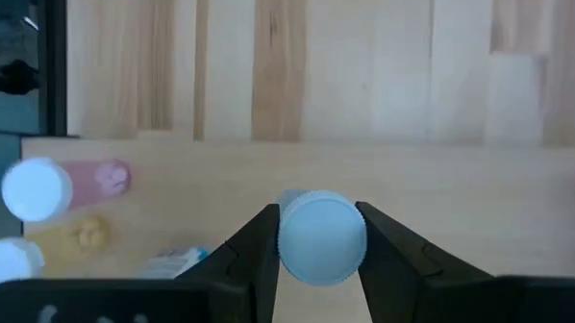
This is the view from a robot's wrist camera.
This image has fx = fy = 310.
The white cap at (321, 236) is how far from the camera? Answer in a sentence. The z-distance from the camera to the white cap at (321, 236) is 9 centimetres.
Does the gap between the lens and the spot at pixel (204, 146) exceed 40 centimetres? Yes or no? no
Looking at this photo, what's the depth of the spot at pixel (144, 3)? Answer in a sentence. The spot at pixel (144, 3) appears at a camera distance of 23 centimetres.
what's the real distance the white cap at (321, 236) to the spot at pixel (144, 3)
Answer in a sentence. The vector from the white cap at (321, 236) to the spot at pixel (144, 3) has a length of 23 centimetres.
distance from the spot at pixel (204, 146) to the spot at pixel (508, 23)? Reply in plain English. Straight-line distance, the spot at pixel (204, 146) to the spot at pixel (508, 23): 24 centimetres.
